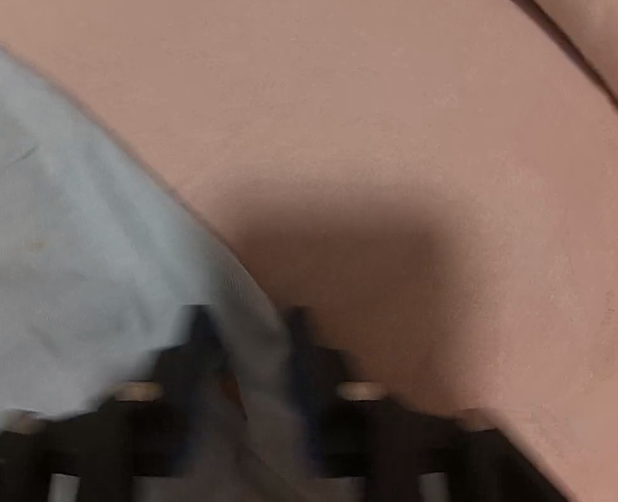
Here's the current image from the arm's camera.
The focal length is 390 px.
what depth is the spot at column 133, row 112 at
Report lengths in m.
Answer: 0.145 metres
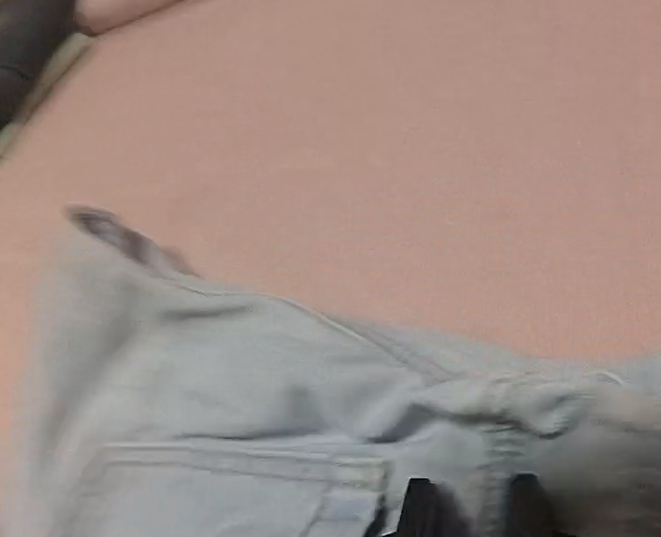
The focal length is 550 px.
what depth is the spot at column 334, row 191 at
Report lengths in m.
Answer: 0.212 metres
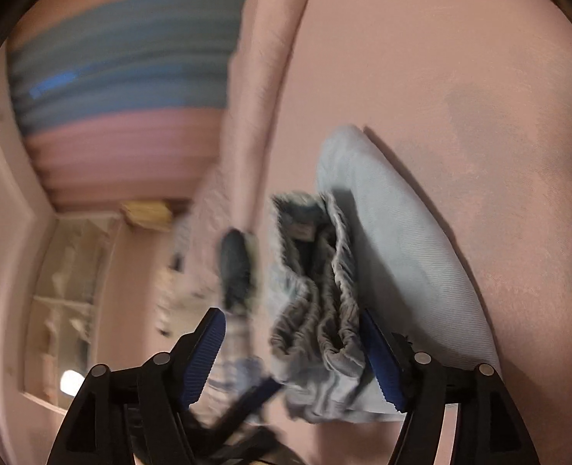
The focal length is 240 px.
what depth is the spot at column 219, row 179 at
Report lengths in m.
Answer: 1.275 metres
